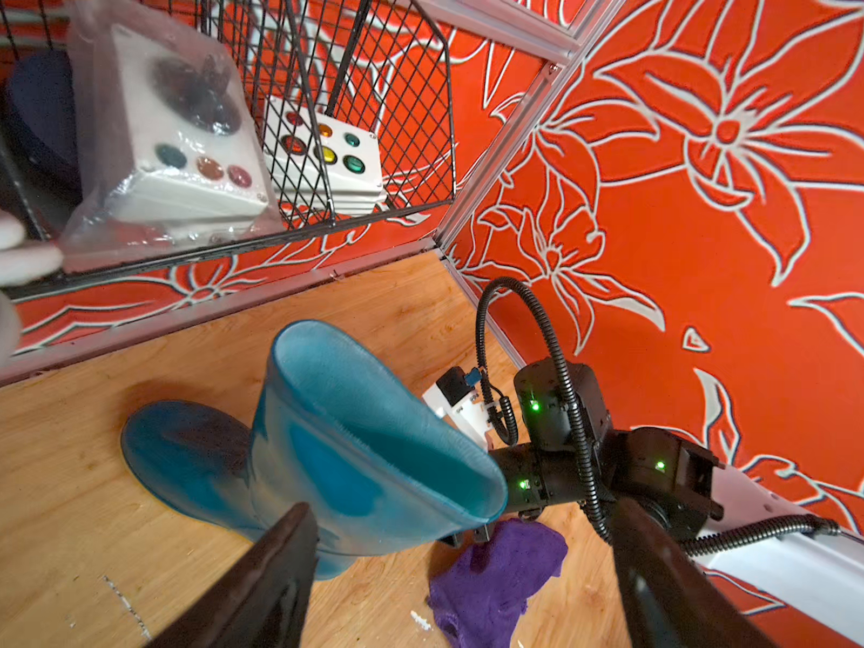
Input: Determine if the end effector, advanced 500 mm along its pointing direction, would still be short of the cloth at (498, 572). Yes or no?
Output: no
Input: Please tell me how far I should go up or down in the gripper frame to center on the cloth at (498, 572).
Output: down 13.9 in
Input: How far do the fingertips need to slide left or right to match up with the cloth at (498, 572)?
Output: right 1.7 in
